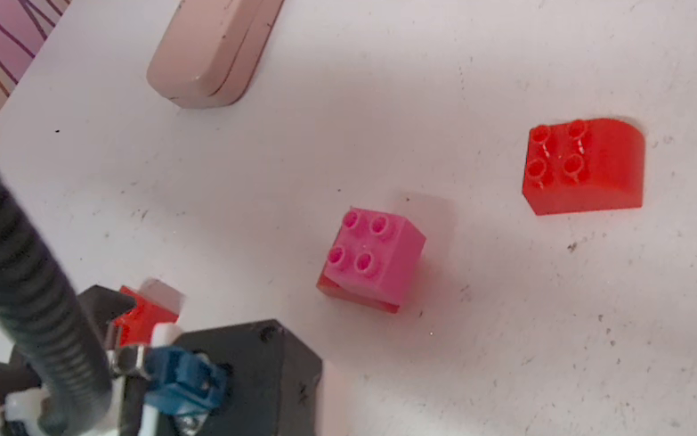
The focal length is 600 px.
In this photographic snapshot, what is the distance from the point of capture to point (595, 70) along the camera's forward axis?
283 mm

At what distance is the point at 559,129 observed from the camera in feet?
0.84

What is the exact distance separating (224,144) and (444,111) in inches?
6.63

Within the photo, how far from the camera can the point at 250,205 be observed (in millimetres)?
391

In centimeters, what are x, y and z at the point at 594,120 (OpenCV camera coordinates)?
(10.6, -4.0, 24.6)

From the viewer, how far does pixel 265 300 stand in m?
0.35

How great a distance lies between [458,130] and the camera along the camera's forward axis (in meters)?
0.32

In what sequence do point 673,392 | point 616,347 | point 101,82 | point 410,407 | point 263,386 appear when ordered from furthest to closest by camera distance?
point 101,82, point 410,407, point 616,347, point 673,392, point 263,386

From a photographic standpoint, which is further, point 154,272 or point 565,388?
point 154,272

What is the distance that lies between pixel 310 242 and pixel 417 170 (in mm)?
71

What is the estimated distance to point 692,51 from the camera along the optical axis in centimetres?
25.5

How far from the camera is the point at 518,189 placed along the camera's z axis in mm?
278

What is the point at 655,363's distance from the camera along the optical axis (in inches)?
8.02

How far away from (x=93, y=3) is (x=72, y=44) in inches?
1.84

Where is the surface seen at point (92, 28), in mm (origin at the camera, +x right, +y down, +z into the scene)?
(-225, -160, 646)

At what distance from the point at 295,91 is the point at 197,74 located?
0.06 metres

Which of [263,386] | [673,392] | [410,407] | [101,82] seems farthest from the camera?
[101,82]

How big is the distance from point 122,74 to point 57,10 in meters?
0.24

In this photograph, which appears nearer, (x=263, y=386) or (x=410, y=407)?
(x=263, y=386)

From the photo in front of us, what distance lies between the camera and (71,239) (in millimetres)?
492

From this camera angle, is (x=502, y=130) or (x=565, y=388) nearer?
(x=565, y=388)

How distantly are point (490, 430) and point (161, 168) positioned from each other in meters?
0.32

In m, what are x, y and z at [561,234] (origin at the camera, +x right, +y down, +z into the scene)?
(0.095, 0.007, 0.253)
